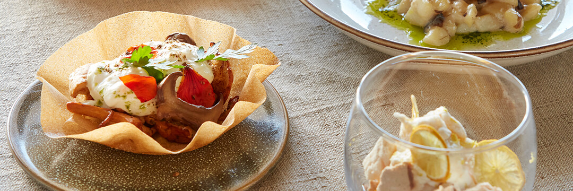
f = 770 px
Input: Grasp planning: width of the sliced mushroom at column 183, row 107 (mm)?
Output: 30 mm.
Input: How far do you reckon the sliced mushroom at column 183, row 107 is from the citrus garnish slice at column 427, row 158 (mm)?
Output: 168 mm.
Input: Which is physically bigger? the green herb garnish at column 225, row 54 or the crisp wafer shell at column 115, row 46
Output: The crisp wafer shell.
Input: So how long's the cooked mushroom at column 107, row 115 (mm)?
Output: 55 mm.
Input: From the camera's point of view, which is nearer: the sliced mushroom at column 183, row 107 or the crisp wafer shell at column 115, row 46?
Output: The sliced mushroom.
